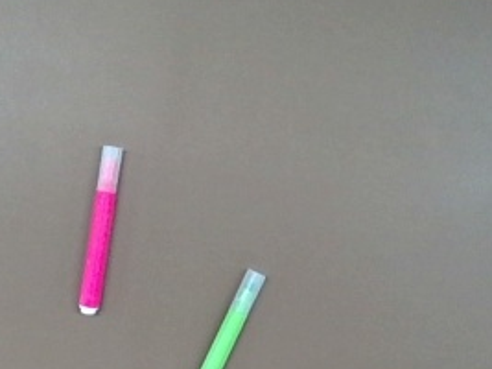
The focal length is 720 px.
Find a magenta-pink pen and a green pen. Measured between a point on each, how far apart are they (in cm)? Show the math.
Magenta-pink pen: pixel (113, 155), depth ≈ 55.1 cm
Green pen: pixel (251, 285), depth ≈ 55.8 cm
Offset across the image ≈ 14.6 cm
Depth offset = 55.8 - 55.1 = 0.7 cm
Total distance = √(offset across the image² + depth offset²) = √(14.6² + 0.7²) = 14.6 cm
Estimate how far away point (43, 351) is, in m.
0.577
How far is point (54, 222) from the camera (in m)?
0.564
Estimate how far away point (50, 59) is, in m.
0.549
